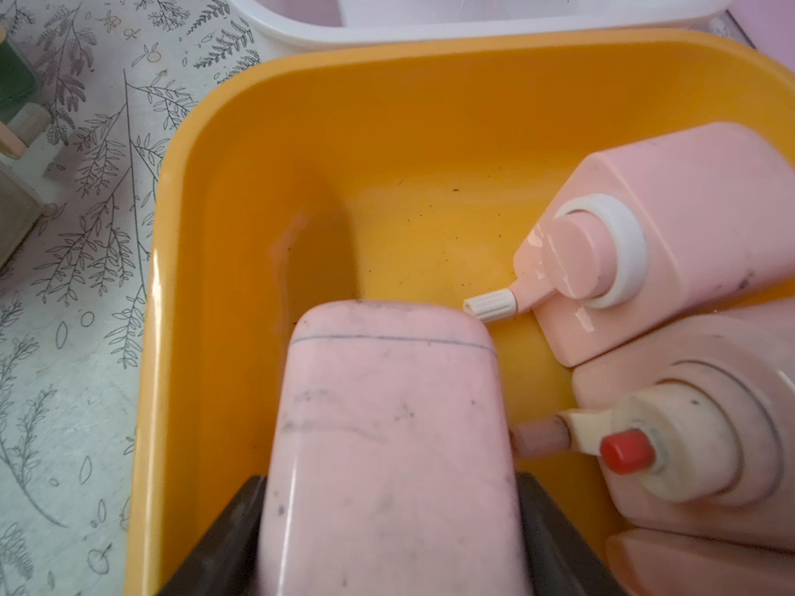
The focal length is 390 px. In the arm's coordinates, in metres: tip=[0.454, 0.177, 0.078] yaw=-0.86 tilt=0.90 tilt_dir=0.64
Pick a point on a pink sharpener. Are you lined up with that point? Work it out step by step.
Pink sharpener: pixel (395, 462)
Going straight down, the gripper lands at: (382, 501)
Error right in the image ≈ 0.002 m
Error up in the image ≈ 0.008 m
Image right, in the arm's axes = (cos(yaw), sin(yaw)) = (cos(-0.86), sin(-0.86)) = (0.652, -0.758)
Image up, in the arm's axes = (-sin(yaw), cos(yaw)) = (0.758, 0.652)
Move = error right × image right + error up × image up = 0.002 × (0.652, -0.758) + 0.008 × (0.758, 0.652) = (0.007, 0.004) m
Target = tip + move = (0.454, 0.177) + (0.007, 0.004) = (0.461, 0.181) m
Length of the move = √(0.007² + 0.004²) = 0.008 m
Lined up (within 0.02 m)? 0.008 < 0.02, so yes
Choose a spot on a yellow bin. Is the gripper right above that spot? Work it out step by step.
Yellow bin: pixel (251, 116)
Going straight down, the gripper lands at: (382, 501)
Error right in the image ≈ -0.049 m
Error up in the image ≈ 0.115 m
Image right, in the arm's axes = (cos(yaw), sin(yaw)) = (cos(-0.86), sin(-0.86)) = (0.652, -0.758)
Image up, in the arm's axes = (-sin(yaw), cos(yaw)) = (0.758, 0.652)
Move = error right × image right + error up × image up = -0.049 × (0.652, -0.758) + 0.115 × (0.758, 0.652) = (0.055, 0.112) m
Target = tip + move = (0.454, 0.177) + (0.055, 0.112) = (0.509, 0.289) m
Length of the move = √(0.055² + 0.112²) = 0.125 m
Lined up (within 0.02 m)? 0.125 ≥ 0.02, so no
